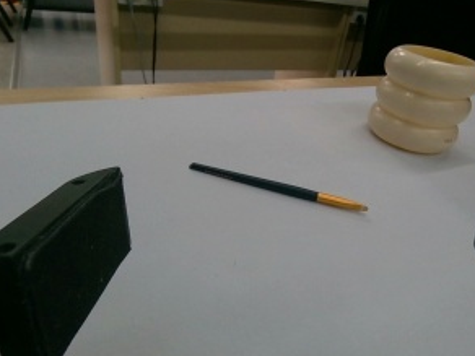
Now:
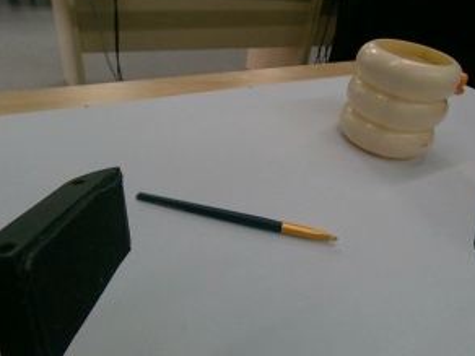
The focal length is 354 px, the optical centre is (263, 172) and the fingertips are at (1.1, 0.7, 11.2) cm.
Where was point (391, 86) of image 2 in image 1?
[418, 84]
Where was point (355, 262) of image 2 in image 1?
[384, 229]
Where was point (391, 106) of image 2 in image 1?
[417, 103]
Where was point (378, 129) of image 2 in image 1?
[405, 124]
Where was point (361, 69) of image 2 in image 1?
[390, 69]
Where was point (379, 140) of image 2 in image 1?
[406, 135]
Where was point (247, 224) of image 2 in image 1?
[286, 193]
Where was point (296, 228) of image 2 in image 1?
[331, 197]
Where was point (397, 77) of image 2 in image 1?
[424, 75]
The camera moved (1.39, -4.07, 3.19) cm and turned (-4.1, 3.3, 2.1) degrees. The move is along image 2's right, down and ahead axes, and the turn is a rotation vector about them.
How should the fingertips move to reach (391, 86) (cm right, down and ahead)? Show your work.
In image 1: (418, 84)
Lens distortion: small
With the camera's turn undone = (418, 84) rotated by (4.1, -3.3, -2.1) degrees = (393, 54)
Parallax in y = 54 - 86 = -32 px
Pixels from centre = 54 - 172 = -118 px
Depth = (focal length * move down - pixels from centre * move ahead) / parallax = (354 * (-4.07) - (-118) * 3.19) / (-32) = (-1440.78 - (-376.42)) / (-32) = -1064.36 / (-32) = 33.3 cm
Right of the camera = (x - centre x) * depth / focal length = (391 - 263) * 33.3 / 354 = 12.0 cm
Down from the camera = (y - centre y) * depth / focal length = (86 - 172) * 33.3 / 354 = -8.1 cm
From the fingertips = (right, down, depth) - fingertips = (12.0, -8.1, 33.3) - (1.1, 0.7, 11.2) = (10.9, -8.8, 22.1) cm
Between the fingers? no
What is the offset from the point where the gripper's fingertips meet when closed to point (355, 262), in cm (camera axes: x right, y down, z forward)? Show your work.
In image 1: (384, 229)
Lens distortion: small
With the camera's turn undone = (384, 229) rotated by (4.1, -3.3, -2.1) degrees = (362, 199)
Parallax in y = 199 - 262 = -63 px
Pixels from centre = 199 - 172 = 27 px
Depth = (focal length * move down - pixels from centre * move ahead) / parallax = (354 * (-4.07) - 27 * 3.19) / (-63) = (-1440.78 - 86.13) / (-63) = -1526.91 / (-63) = 24.2 cm
Right of the camera = (x - centre x) * depth / focal length = (355 - 263) * 24.2 / 354 = 6.3 cm
Down from the camera = (y - centre y) * depth / focal length = (262 - 172) * 24.2 / 354 = 6.2 cm
From the fingertips = (right, down, depth) - fingertips = (6.3, 6.2, 24.2) - (1.1, 0.7, 11.2) = (5.2, 5.5, 13.0) cm
Between the fingers? no
